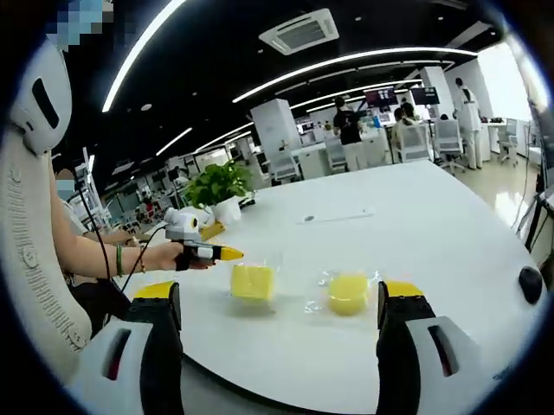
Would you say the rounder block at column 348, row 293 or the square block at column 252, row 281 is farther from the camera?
My answer is the square block.

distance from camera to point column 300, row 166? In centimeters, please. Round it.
It's 338cm away.

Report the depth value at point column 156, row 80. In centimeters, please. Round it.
Looks like 189cm.

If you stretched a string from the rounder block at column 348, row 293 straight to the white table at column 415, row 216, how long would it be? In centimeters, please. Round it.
Roughly 37cm.

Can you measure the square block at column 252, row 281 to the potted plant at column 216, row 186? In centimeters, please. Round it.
Roughly 53cm in a straight line.

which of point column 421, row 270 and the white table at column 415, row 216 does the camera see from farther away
I think the white table at column 415, row 216.

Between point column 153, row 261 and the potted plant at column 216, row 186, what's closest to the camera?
That would be point column 153, row 261.

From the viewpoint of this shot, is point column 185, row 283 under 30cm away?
No

